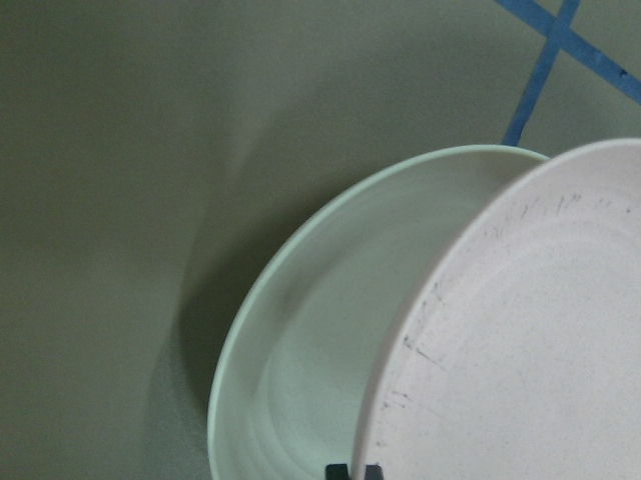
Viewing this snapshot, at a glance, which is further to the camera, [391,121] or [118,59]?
[391,121]

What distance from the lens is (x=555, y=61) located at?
0.223 metres

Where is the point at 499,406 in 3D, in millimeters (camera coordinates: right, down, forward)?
(66, 61, 172)

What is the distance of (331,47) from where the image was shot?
18.3 cm

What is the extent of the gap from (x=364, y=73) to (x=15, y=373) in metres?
0.178

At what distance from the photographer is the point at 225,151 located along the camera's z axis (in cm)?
18.0

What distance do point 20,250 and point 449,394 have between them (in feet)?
0.524

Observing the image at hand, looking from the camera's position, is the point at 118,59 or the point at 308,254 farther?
the point at 308,254

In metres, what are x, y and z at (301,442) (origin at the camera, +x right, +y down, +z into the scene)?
(-0.009, 0.096, 0.224)

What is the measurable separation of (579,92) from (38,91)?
23.9 cm

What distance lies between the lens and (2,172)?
0.156 m

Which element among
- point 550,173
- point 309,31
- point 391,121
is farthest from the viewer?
point 391,121

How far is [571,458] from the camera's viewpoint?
0.600 ft

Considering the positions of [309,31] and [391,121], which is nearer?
[309,31]

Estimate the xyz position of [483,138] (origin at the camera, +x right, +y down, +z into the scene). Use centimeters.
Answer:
(7.7, -5.0, 22.1)

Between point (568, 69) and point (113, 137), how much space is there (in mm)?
210

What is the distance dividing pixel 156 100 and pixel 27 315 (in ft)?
0.301

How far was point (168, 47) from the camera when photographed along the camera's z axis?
0.164 m

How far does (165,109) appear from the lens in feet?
0.553

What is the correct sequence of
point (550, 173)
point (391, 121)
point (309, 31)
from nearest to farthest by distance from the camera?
point (550, 173) → point (309, 31) → point (391, 121)

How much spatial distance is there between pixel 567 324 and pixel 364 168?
103 millimetres

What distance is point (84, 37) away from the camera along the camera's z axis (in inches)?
6.07

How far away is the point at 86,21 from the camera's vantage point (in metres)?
0.153
